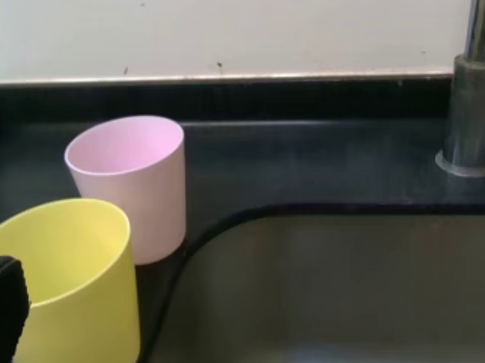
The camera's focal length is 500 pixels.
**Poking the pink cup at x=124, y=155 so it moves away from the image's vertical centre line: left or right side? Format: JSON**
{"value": "right"}

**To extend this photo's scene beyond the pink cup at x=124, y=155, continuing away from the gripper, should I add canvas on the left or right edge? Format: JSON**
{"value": "left"}

